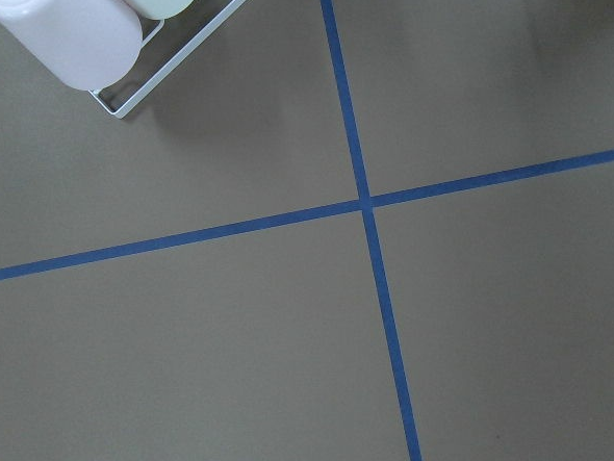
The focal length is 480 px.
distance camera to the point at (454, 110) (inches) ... 16.8
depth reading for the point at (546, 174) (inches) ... 16.5
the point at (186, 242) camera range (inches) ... 17.2
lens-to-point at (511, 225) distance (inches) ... 16.6
